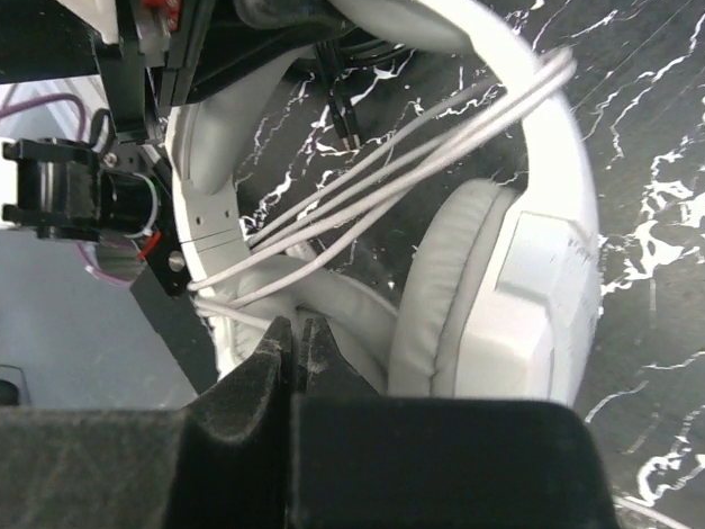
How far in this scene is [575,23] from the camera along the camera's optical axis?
32.7 cm

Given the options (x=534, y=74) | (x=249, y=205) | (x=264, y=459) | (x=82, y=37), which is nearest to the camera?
(x=264, y=459)

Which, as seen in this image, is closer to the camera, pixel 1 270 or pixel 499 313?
pixel 499 313

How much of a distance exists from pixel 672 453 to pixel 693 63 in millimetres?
232

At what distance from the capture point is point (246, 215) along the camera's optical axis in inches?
17.45

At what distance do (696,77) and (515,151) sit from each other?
0.107 metres

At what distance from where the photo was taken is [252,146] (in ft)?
1.450

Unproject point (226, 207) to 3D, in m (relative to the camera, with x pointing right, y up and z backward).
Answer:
(-0.065, 0.029, -0.250)

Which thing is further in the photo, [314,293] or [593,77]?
[593,77]

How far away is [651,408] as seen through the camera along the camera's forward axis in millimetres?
304

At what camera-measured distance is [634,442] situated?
0.307m

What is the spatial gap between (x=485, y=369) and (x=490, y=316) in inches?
0.59

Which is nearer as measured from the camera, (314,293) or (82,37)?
(82,37)

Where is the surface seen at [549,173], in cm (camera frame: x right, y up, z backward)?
(5.8, 2.7, -14.8)

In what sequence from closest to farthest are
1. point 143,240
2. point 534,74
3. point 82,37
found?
point 82,37 → point 534,74 → point 143,240

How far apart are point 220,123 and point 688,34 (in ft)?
0.925

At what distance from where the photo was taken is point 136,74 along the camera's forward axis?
0.418 feet

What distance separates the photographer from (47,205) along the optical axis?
36.9 cm

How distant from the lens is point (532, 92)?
14.7 cm

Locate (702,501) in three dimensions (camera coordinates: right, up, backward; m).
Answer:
(0.204, -0.138, -0.292)

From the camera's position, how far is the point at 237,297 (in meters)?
0.215

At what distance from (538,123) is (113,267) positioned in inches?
19.60

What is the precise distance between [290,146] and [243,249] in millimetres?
193
